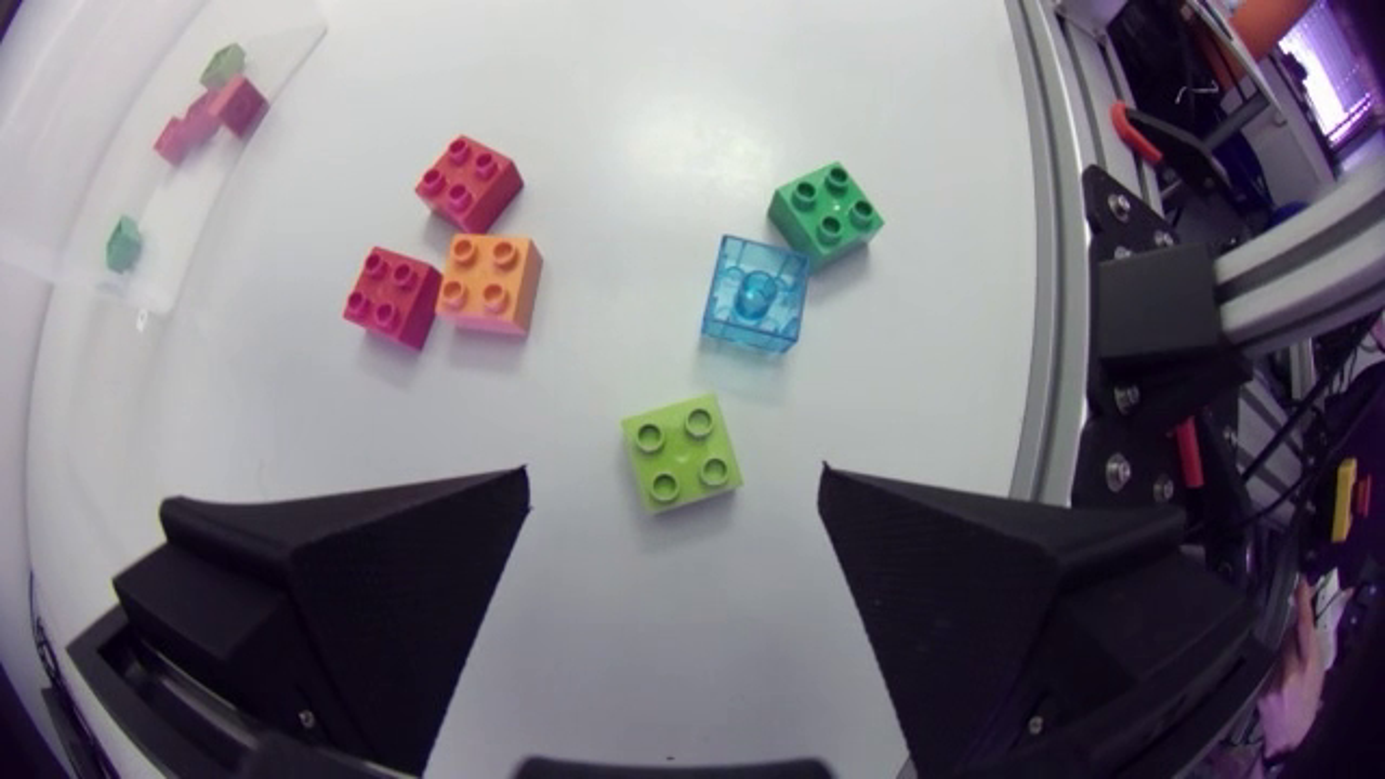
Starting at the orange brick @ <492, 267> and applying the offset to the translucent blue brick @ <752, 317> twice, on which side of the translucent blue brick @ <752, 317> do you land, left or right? right
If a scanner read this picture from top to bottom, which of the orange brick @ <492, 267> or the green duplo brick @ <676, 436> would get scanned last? the green duplo brick
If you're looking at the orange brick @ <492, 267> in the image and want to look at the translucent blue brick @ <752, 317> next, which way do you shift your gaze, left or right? right
